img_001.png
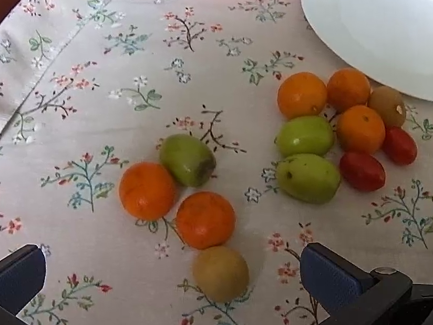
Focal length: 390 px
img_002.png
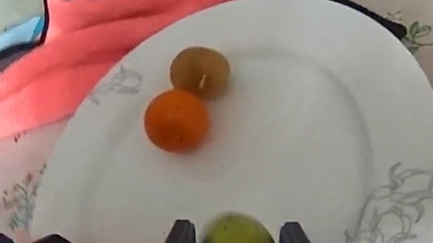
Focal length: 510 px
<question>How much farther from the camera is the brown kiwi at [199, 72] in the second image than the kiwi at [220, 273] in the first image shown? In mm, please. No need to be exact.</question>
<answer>53</answer>
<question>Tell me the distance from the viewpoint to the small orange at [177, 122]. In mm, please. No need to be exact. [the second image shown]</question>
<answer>227</answer>
